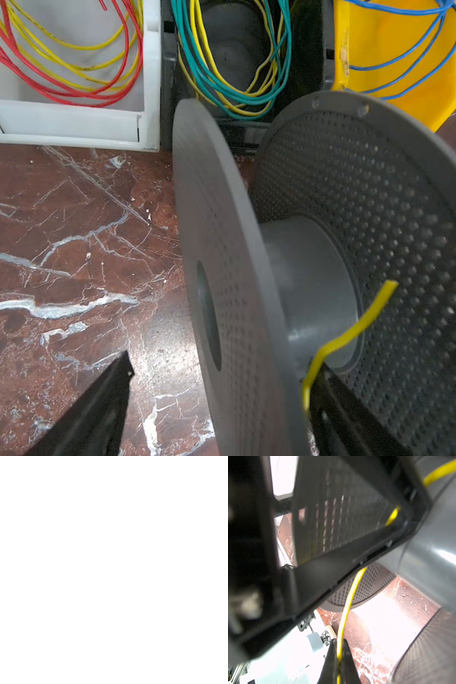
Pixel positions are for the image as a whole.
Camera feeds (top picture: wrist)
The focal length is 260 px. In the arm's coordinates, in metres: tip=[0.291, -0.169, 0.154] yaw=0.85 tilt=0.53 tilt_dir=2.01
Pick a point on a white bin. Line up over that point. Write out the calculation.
White bin: pixel (71, 126)
Where the gripper would land: (179, 289)
Gap right in the image ≈ -0.078 m
Gap up in the image ≈ 0.119 m
Image right, in the arm's axes = (cos(yaw), sin(yaw)) = (cos(0.85), sin(0.85)) = (0.660, 0.751)
Image up, in the arm's axes = (-sin(yaw), cos(yaw)) = (-0.751, 0.660)
Move = gap right * image right + gap up * image up = -0.078 * (0.660, 0.751) + 0.119 * (-0.751, 0.660) = (-0.141, 0.020) m
Goal = tip + move = (0.291, -0.169) + (-0.141, 0.020) = (0.150, -0.149) m
Distance to move = sqrt((-0.141)^2 + 0.020^2) = 0.142 m
Lined up before moving (within 0.02 m)? 0.142 >= 0.02, so no
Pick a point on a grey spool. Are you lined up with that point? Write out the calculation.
Grey spool: pixel (387, 220)
Where the gripper would land: (179, 289)
Gap right in the image ≈ 0.062 m
Gap up in the image ≈ 0.053 m
Image right, in the arm's axes = (cos(yaw), sin(yaw)) = (cos(0.85), sin(0.85)) = (0.660, 0.751)
Image up, in the arm's axes = (-sin(yaw), cos(yaw)) = (-0.751, 0.660)
Move = gap right * image right + gap up * image up = 0.062 * (0.660, 0.751) + 0.053 * (-0.751, 0.660) = (0.001, 0.082) m
Goal = tip + move = (0.291, -0.169) + (0.001, 0.082) = (0.292, -0.087) m
Distance to move = sqrt(0.001^2 + 0.082^2) = 0.082 m
Lined up (within 0.02 m)? 0.082 >= 0.02, so no
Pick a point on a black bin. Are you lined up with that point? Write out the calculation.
Black bin: pixel (308, 71)
Where the gripper would land: (179, 289)
Gap right in the image ≈ 0.093 m
Gap up in the image ≈ 0.163 m
Image right, in the arm's axes = (cos(yaw), sin(yaw)) = (cos(0.85), sin(0.85)) = (0.660, 0.751)
Image up, in the arm's axes = (-sin(yaw), cos(yaw)) = (-0.751, 0.660)
Move = gap right * image right + gap up * image up = 0.093 * (0.660, 0.751) + 0.163 * (-0.751, 0.660) = (-0.061, 0.177) m
Goal = tip + move = (0.291, -0.169) + (-0.061, 0.177) = (0.230, 0.008) m
Distance to move = sqrt((-0.061)^2 + 0.177^2) = 0.187 m
Lined up (within 0.02 m)? 0.187 >= 0.02, so no
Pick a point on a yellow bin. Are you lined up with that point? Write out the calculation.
Yellow bin: pixel (429, 106)
Where the gripper would land: (179, 289)
Gap right in the image ≈ 0.216 m
Gap up in the image ≈ 0.153 m
Image right, in the arm's axes = (cos(yaw), sin(yaw)) = (cos(0.85), sin(0.85)) = (0.660, 0.751)
Image up, in the arm's axes = (-sin(yaw), cos(yaw)) = (-0.751, 0.660)
Move = gap right * image right + gap up * image up = 0.216 * (0.660, 0.751) + 0.153 * (-0.751, 0.660) = (0.028, 0.263) m
Goal = tip + move = (0.291, -0.169) + (0.028, 0.263) = (0.319, 0.094) m
Distance to move = sqrt(0.028^2 + 0.263^2) = 0.264 m
Lined up (within 0.02 m)? 0.264 >= 0.02, so no
